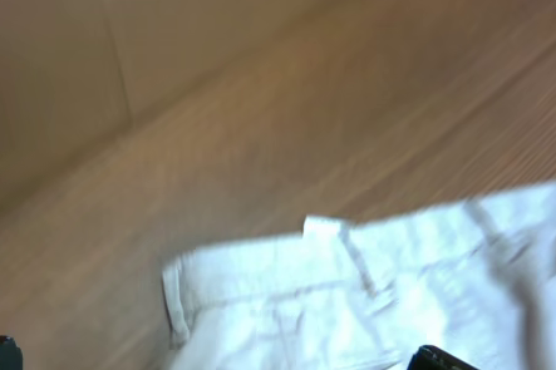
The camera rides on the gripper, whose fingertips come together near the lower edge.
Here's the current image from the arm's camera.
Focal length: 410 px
Which way should the end effector shift to line up with the grey garment at (476, 276), left or right?
A: right B: left
Answer: A
Depth estimate for the grey garment at (476, 276), please.
A: 63.8 cm B: 136.1 cm C: 290.6 cm D: 29.9 cm
Answer: D
